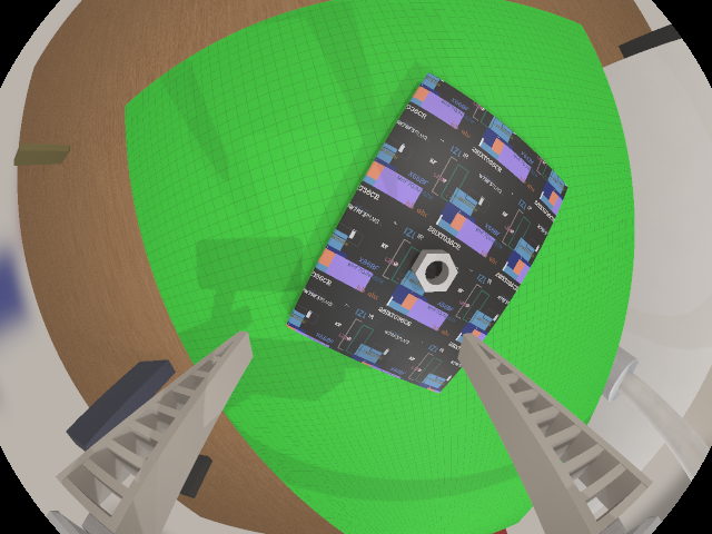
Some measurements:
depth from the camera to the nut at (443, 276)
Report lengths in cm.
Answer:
16 centimeters.
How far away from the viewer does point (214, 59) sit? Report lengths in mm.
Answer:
139 millimeters.
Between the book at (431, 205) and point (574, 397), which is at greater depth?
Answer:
Point (574, 397).
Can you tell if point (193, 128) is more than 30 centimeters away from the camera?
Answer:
No.
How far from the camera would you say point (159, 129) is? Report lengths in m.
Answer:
0.15 meters.
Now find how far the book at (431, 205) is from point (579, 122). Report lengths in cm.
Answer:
20 centimeters.
